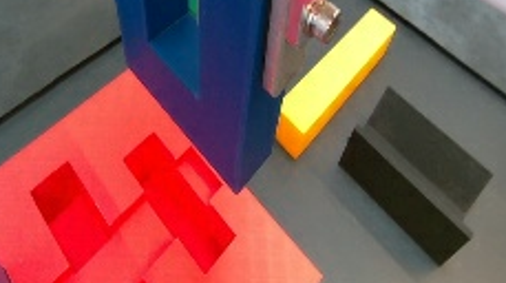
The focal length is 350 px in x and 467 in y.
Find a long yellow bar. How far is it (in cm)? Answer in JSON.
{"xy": [319, 96], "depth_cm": 37.5}
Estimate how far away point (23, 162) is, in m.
0.288
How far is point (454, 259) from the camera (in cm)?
33.4
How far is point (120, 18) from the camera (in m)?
0.207
